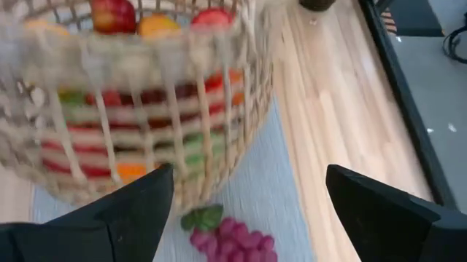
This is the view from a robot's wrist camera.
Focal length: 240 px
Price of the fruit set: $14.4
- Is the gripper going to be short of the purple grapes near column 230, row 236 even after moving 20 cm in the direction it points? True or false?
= False
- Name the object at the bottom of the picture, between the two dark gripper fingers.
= a bunch of purple grapes
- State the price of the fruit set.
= $14.4
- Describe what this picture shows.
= A gripper's two black fingers are near a woven basket of colourful fruit and a bunch of purple grapes on a wooden table with a grey mat.
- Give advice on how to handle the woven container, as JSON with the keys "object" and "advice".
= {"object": "woven basket", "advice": "Keep it upright and move it slowly so that nothing inside falls out."}
